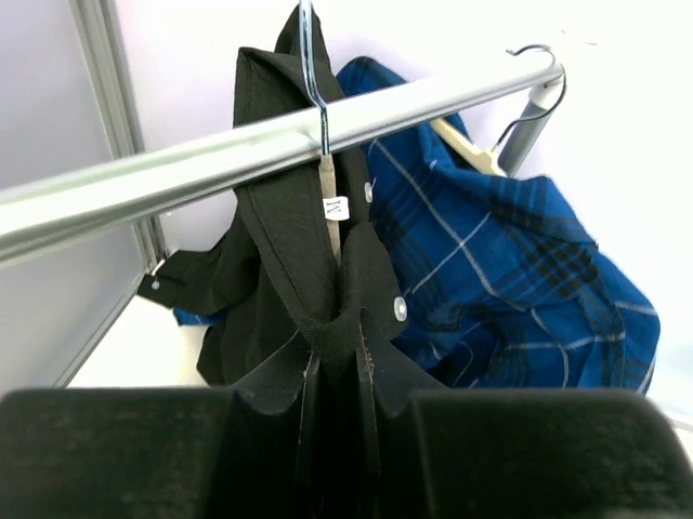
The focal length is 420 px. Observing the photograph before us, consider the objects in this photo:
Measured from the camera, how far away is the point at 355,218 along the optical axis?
17.2 cm

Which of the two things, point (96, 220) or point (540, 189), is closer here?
point (96, 220)

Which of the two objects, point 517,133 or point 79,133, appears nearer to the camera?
point 517,133

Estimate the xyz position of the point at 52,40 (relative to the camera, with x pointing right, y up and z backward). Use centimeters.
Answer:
(-29.2, 22.0, -41.2)

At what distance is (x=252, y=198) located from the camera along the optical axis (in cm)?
13.5

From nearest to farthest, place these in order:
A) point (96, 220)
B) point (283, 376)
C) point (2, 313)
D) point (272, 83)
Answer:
1. point (283, 376)
2. point (96, 220)
3. point (272, 83)
4. point (2, 313)

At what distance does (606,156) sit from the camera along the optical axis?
0.437 metres

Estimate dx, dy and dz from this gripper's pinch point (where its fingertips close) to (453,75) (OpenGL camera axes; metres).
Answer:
(0.058, 0.120, -0.076)

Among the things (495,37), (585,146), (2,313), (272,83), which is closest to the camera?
(272,83)

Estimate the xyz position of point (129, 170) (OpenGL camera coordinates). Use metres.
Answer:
(-0.064, 0.027, -0.123)

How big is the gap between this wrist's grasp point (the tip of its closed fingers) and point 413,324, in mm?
269

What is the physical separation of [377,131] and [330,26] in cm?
28.3

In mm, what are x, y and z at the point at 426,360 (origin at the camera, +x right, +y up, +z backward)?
(81, -101, -436)

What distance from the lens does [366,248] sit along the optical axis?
6.54 inches

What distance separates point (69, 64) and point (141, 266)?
37.3 cm

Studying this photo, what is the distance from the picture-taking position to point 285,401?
0.068 meters

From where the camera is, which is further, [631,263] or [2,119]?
[631,263]

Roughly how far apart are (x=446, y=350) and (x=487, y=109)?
249 mm

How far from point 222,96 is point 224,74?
0.029 m

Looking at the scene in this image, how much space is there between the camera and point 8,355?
1.681 feet

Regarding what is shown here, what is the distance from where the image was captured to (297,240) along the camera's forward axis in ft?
0.437

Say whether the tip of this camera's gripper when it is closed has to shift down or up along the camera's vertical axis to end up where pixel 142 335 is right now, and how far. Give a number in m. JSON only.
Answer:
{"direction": "down", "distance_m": 0.093}

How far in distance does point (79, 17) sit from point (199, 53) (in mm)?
120

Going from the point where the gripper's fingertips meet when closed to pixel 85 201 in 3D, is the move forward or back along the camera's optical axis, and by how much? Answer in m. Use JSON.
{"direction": "back", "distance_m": 0.032}

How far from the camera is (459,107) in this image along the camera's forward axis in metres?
0.227

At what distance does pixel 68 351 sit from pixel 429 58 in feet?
2.059

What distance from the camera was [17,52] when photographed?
1.256ft
